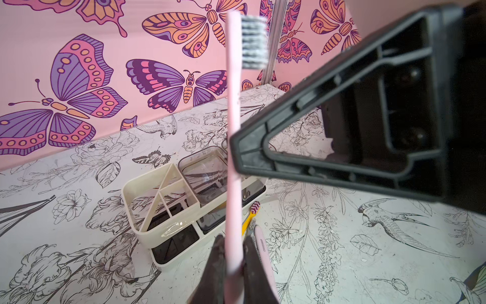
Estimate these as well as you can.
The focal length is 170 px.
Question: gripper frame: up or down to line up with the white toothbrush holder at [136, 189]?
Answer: down

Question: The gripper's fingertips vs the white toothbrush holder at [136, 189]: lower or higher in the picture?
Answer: lower

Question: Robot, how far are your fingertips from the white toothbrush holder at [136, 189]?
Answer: 0.185 meters

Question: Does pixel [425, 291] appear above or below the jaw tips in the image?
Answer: below

